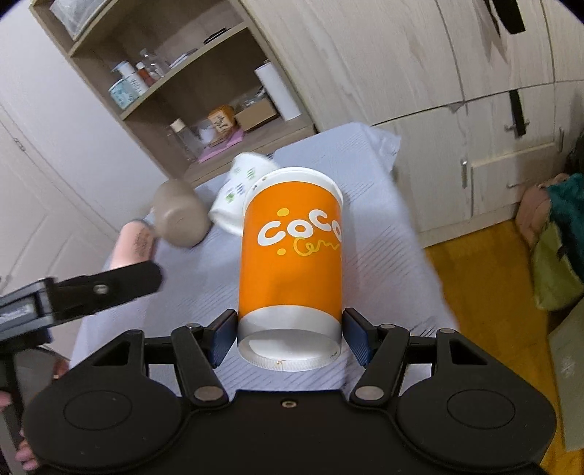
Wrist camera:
<question>What's the grasp width for the cup?
[A] 0.11 metres [B] 0.05 metres</question>
<answer>B</answer>
<question>Along the viewing direction, how far away is the cup?
[A] 0.28 metres [B] 0.13 metres</question>
<answer>B</answer>
